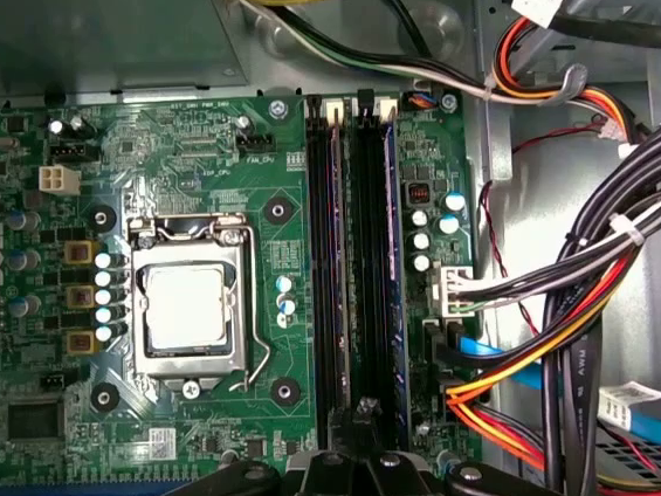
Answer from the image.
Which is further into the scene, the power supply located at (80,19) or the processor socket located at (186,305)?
the processor socket
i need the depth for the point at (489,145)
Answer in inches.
8.0 inches
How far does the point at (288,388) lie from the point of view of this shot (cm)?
19.1 centimetres
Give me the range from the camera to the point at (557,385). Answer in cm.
14.8 centimetres
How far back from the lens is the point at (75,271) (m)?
0.192 metres
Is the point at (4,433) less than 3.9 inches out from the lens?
no
